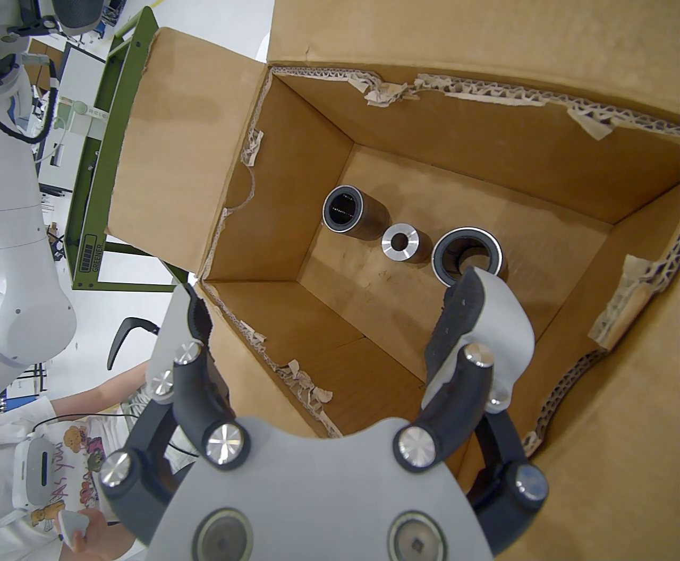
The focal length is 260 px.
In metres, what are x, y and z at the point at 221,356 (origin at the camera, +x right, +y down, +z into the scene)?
(-0.102, 0.082, 0.240)

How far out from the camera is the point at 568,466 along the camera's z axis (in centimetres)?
9.4

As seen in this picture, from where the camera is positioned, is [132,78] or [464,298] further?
[132,78]

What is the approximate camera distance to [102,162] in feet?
1.917

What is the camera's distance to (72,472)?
22.64 inches

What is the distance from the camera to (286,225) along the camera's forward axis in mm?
329

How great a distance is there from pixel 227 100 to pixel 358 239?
20.6cm

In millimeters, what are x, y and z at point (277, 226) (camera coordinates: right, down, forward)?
(-65, -55, 318)

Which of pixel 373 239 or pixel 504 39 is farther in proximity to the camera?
pixel 373 239

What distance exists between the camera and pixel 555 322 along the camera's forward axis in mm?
199

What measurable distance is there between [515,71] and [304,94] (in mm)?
196

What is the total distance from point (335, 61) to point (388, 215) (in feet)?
0.557

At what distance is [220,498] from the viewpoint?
0.158 feet

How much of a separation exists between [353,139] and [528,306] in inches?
10.98

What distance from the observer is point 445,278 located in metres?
0.203

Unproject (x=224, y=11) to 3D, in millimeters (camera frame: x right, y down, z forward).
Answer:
(-806, -2026, 1849)

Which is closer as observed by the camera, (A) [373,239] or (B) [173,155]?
(B) [173,155]

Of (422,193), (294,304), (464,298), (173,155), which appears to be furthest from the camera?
(294,304)

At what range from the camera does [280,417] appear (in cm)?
19.1

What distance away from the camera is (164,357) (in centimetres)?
8.5

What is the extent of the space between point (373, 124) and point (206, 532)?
282 mm

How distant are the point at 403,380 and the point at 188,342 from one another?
9.33 inches

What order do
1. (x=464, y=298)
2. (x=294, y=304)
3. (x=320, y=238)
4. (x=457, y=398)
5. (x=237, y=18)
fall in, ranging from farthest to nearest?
(x=237, y=18)
(x=320, y=238)
(x=294, y=304)
(x=464, y=298)
(x=457, y=398)
